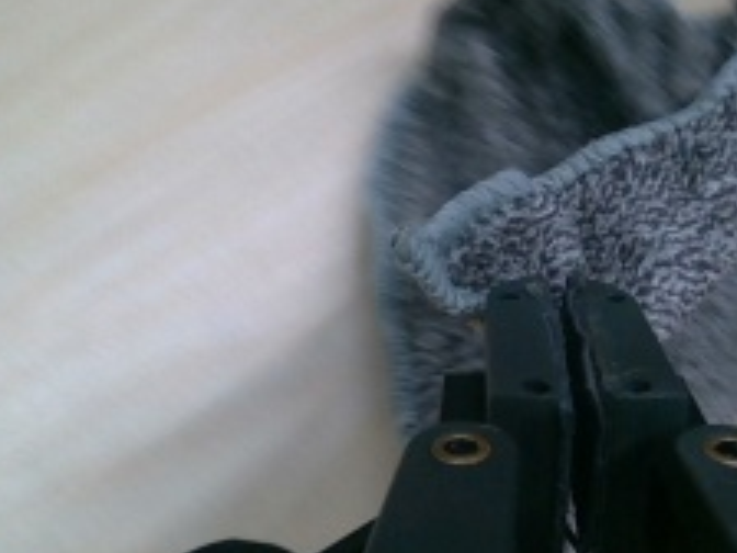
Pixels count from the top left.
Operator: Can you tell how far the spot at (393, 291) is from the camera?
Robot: Roughly 18.6 centimetres from the viewpoint.
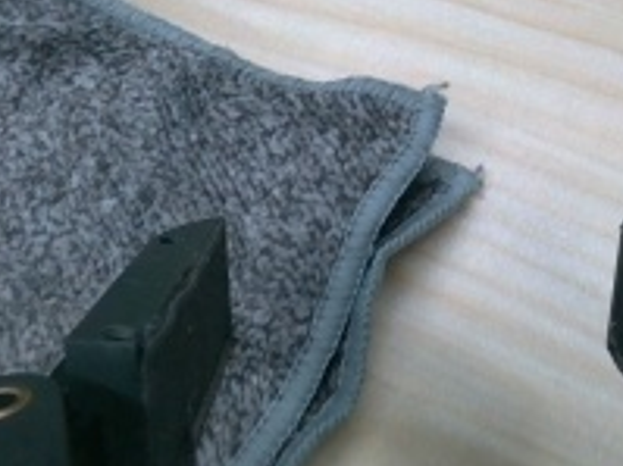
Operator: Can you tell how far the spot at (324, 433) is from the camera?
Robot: Roughly 13.1 centimetres from the viewpoint.
